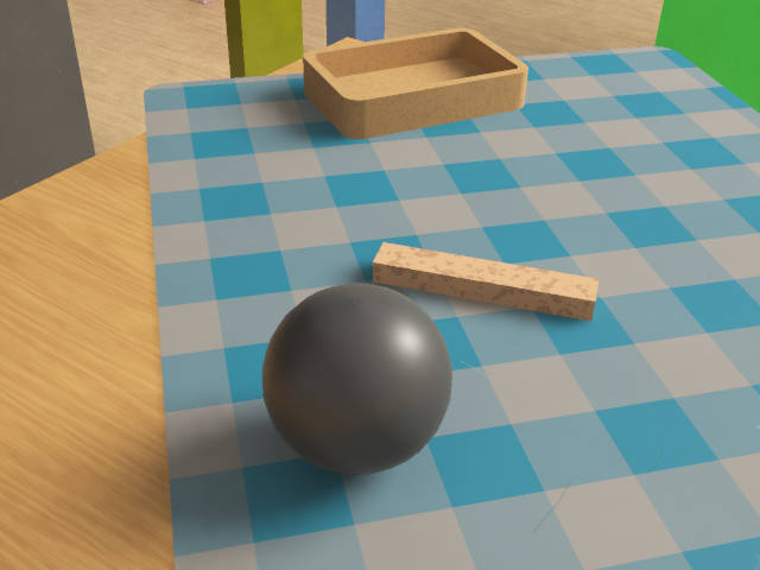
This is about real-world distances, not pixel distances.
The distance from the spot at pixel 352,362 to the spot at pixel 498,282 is 117 mm.
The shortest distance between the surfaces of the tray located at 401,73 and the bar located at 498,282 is 110 mm.
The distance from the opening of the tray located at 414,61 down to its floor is 16 mm.
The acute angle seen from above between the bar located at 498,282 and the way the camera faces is 75°.
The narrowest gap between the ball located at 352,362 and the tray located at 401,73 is 186 mm.
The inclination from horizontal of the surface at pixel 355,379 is 50°.
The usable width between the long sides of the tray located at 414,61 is 61 mm.
